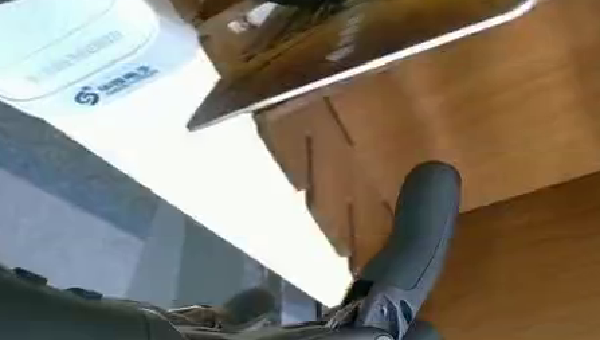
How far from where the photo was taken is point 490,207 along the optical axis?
0.646 ft

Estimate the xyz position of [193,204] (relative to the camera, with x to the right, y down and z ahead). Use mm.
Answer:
(-60, 20, 334)

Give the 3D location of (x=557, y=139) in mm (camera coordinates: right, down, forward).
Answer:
(80, -10, 178)

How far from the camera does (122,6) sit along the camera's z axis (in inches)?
7.46

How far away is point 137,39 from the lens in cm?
20.0

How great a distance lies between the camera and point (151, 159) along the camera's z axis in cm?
29.7

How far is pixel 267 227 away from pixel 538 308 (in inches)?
8.28

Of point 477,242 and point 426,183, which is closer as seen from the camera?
point 426,183

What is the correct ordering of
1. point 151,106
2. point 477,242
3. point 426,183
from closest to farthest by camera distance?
1. point 426,183
2. point 477,242
3. point 151,106

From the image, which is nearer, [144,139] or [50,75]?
[50,75]

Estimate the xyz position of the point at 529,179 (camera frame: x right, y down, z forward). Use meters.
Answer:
(0.076, 0.003, 0.189)

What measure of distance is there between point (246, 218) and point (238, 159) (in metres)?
0.06

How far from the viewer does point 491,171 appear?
18.9 cm

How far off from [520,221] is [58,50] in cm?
16.6

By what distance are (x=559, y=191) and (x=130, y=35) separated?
0.15 metres

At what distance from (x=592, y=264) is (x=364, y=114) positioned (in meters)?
0.08

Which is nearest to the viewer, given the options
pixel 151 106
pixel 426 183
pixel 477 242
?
pixel 426 183

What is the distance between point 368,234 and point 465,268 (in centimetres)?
3.8

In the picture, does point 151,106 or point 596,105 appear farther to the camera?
point 151,106

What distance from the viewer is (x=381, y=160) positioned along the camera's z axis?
0.634ft

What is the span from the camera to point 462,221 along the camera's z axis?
20.0 cm

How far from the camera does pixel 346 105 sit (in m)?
0.18

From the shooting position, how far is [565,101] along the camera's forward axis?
0.558 feet
